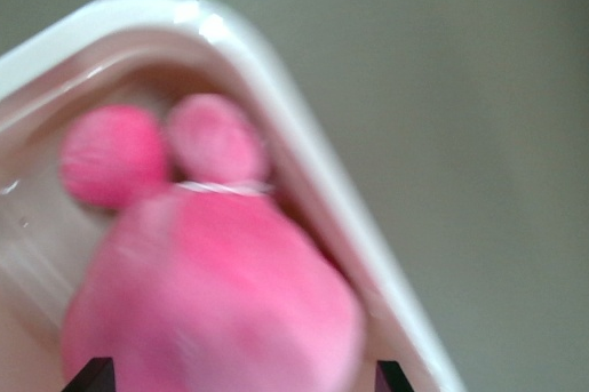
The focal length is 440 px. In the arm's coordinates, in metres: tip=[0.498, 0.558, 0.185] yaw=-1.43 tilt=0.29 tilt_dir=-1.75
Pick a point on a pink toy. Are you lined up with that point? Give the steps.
Pink toy: at (229, 328)
Going straight down, the gripper lands at: (234, 331)
Offset right in the picture ~ -0.003 m
Offset up in the picture ~ 0.001 m
Picture right, in the arm's axes = (cos(yaw), sin(yaw)) = (cos(-1.43), sin(-1.43)) = (0.140, -0.990)
Picture up, in the arm's axes = (-sin(yaw), cos(yaw)) = (0.990, 0.140)
Move = offset right * picture right + offset up * picture up = -0.003 * (0.140, -0.990) + 0.001 * (0.990, 0.140) = (0.001, 0.003) m
New position = tip + move = (0.498, 0.558) + (0.001, 0.003) = (0.499, 0.561) m
Distance to move = sqrt(0.001**2 + 0.003**2) = 0.003 m
Lined up (within 0.02 m)? 0.003 < 0.02, so yes
